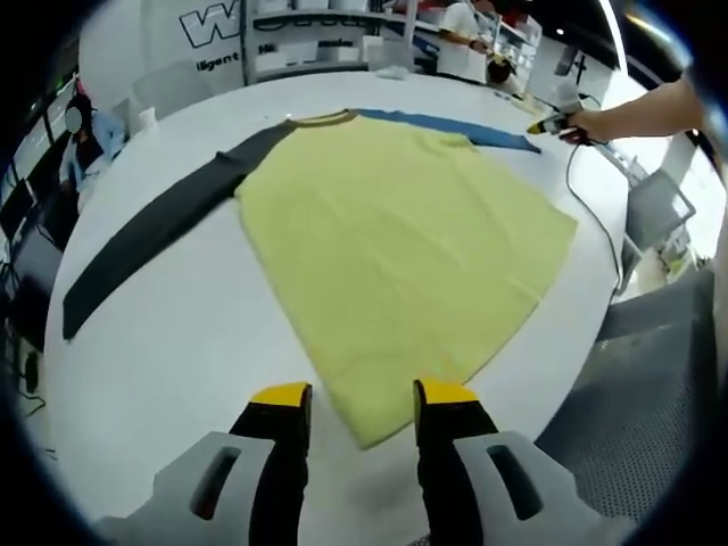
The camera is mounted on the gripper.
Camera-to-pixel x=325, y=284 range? 16.6 cm
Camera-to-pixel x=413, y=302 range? 16.3 cm
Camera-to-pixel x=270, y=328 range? 14.6 cm
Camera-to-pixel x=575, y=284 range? 19.0 cm
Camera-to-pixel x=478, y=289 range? 17.4 cm
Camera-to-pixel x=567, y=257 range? 21.2 cm
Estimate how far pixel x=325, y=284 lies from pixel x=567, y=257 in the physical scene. 26.7 cm
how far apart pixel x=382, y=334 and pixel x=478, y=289 8.4 cm
